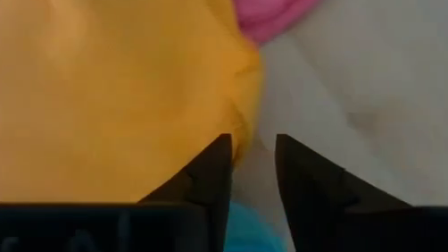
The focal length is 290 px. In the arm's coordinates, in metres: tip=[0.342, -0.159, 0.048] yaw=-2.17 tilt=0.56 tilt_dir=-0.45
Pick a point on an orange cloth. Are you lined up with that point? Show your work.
Orange cloth: at (102, 64)
Going straight down, the gripper lands at: (260, 153)
Error right in the picture: about -0.084 m
Error up in the picture: about 0.047 m
Picture right, in the arm's axes = (cos(yaw), sin(yaw)) = (cos(-2.17), sin(-2.17)) = (-0.564, -0.826)
Picture up, in the arm's axes = (-sin(yaw), cos(yaw)) = (0.826, -0.564)
Move = error right * picture right + error up * picture up = -0.084 * (-0.564, -0.826) + 0.047 * (0.826, -0.564) = (0.086, 0.043) m
New position = tip + move = (0.342, -0.159) + (0.086, 0.043) = (0.428, -0.116) m
Length of the move = sqrt(0.086^2 + 0.043^2) = 0.096 m
Lined up (within 0.02 m)? 0.096 >= 0.02, so no
